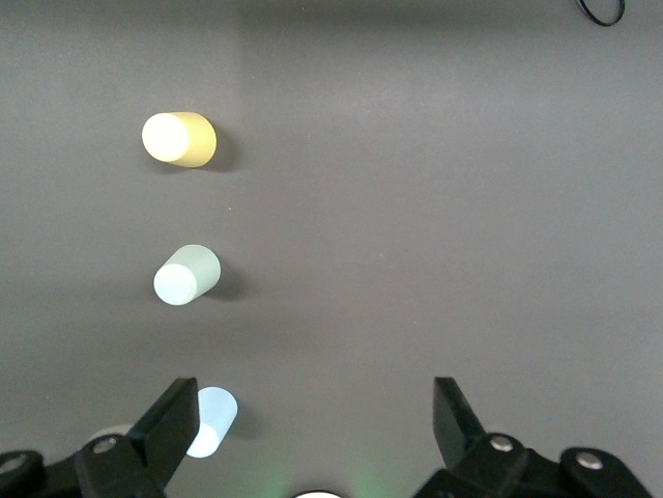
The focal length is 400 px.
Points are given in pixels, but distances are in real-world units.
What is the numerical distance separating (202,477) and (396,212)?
0.56m

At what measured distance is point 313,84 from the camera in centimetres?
54.9

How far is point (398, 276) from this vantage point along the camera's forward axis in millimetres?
615

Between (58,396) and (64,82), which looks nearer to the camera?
(64,82)

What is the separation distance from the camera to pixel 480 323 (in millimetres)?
636

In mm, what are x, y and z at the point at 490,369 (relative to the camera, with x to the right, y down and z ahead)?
(257, 196, 655)

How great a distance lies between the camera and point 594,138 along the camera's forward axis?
57.6 cm

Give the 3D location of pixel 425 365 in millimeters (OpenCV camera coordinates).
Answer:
(148, 187, 650)

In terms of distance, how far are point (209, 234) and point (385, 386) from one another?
1.213ft

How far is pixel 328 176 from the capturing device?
578 mm

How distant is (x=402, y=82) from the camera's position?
551 millimetres

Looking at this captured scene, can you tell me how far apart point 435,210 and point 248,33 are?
0.36 m

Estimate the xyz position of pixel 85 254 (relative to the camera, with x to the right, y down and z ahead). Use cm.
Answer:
(-37.1, 0.6, 59.3)

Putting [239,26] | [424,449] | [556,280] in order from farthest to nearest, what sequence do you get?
1. [424,449]
2. [556,280]
3. [239,26]

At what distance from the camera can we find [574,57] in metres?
0.55

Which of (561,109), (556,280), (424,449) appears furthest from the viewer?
(424,449)

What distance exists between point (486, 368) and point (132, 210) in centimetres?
60.4

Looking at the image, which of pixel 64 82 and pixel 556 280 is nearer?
pixel 64 82

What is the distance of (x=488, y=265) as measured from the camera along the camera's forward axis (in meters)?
0.61

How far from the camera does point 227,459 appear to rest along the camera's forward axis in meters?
0.68

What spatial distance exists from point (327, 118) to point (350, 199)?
0.386 ft

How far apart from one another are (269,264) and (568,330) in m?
0.49

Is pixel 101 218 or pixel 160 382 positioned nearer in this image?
pixel 101 218
